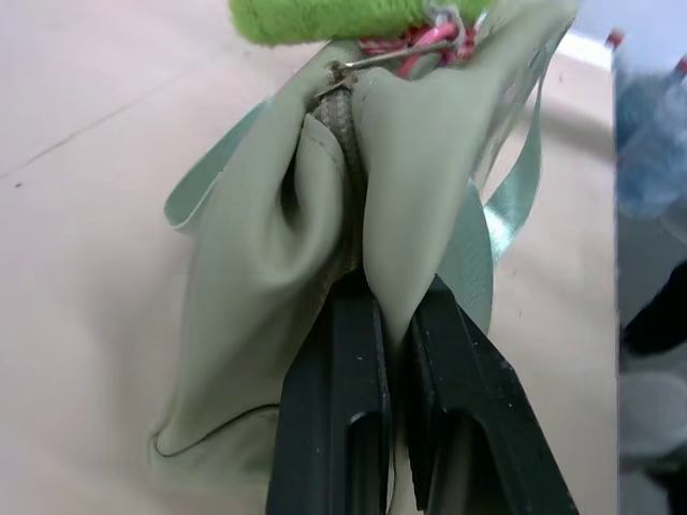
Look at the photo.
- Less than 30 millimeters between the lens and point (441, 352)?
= no
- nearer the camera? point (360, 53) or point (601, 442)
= point (360, 53)
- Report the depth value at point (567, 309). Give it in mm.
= 263
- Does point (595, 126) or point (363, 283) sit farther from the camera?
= point (595, 126)
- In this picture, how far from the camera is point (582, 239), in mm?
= 314
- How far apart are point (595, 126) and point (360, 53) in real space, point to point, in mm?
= 431
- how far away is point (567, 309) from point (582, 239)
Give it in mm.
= 78
